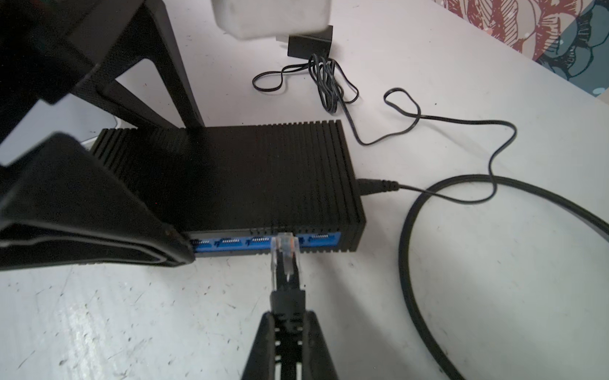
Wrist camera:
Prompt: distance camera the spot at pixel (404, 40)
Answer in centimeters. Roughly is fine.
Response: About 34 centimeters.

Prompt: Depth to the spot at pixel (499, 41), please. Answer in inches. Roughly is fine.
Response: About 15 inches from the camera.

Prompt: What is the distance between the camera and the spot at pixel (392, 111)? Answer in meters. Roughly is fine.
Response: The spot at pixel (392, 111) sits about 0.26 meters away.

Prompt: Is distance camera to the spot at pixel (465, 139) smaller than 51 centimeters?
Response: yep

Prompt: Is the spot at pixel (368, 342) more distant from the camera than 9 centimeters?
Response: yep

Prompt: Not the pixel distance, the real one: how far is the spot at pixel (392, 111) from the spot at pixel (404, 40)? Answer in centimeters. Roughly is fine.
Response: Somewhere around 15 centimeters.

